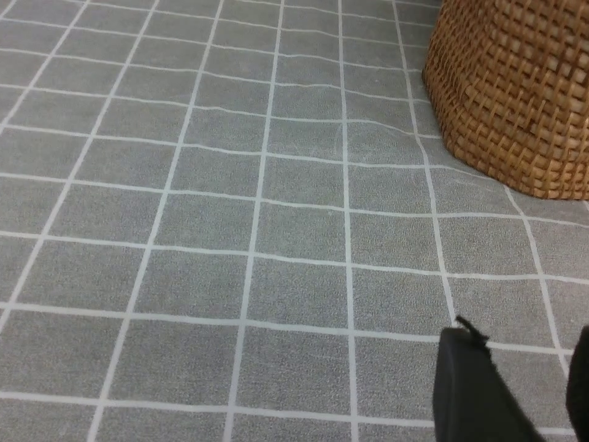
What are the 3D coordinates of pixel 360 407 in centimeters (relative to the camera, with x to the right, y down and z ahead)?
(2.6, 7.3, 21.5)

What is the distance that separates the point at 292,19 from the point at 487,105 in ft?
0.685

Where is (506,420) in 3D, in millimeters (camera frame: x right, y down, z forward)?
(30, 28, 77)

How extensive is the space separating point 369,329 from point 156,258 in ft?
0.336

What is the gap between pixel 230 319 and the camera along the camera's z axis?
23.8 cm

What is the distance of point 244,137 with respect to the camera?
0.334 metres

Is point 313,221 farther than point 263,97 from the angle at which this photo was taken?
No

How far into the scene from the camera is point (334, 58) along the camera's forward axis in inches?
16.45

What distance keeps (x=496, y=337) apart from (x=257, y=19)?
31.9cm

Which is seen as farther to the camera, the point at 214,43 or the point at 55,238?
the point at 214,43

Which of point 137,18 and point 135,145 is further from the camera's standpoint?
point 137,18

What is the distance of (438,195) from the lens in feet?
1.031

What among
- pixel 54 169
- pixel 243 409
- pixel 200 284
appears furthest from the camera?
pixel 54 169

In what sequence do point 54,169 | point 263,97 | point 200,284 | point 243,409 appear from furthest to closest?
point 263,97, point 54,169, point 200,284, point 243,409

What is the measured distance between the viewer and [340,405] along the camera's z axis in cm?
21.5

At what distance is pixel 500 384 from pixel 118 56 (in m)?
0.359

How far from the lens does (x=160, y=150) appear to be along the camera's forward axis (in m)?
0.315

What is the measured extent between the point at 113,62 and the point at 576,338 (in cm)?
32.2

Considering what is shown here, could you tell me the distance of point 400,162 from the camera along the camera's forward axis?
0.333 meters

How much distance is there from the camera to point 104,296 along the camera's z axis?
23.9 cm

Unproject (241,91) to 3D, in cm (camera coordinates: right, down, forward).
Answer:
(-3.5, -8.6, 37.1)

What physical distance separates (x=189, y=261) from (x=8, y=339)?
0.258 feet

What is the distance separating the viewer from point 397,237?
0.940 ft
